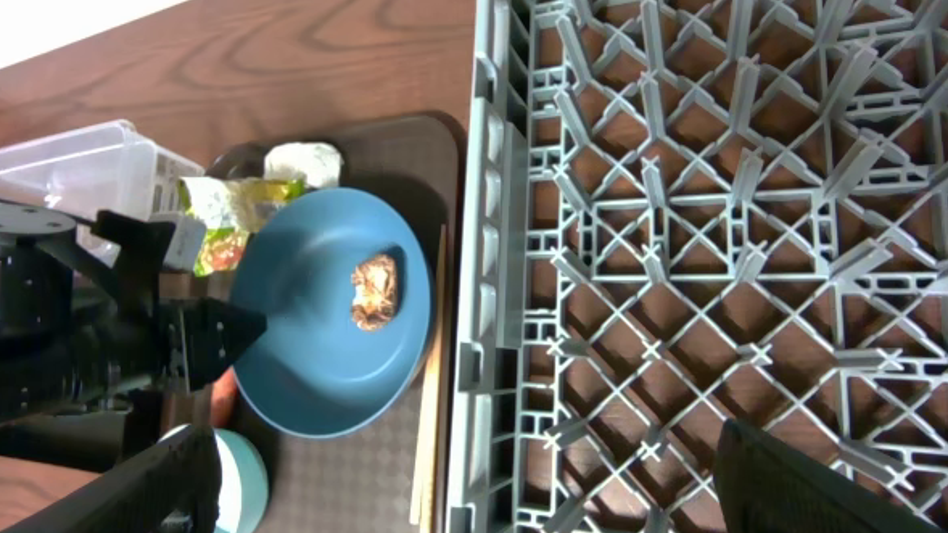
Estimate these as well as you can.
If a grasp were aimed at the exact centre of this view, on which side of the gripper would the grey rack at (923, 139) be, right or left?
Right.
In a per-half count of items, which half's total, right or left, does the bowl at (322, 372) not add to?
Right.
